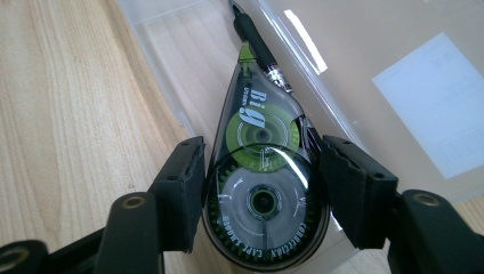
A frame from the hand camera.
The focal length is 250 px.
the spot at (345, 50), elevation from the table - 0 millimetres
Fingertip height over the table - 24 millimetres
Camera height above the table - 132 millimetres
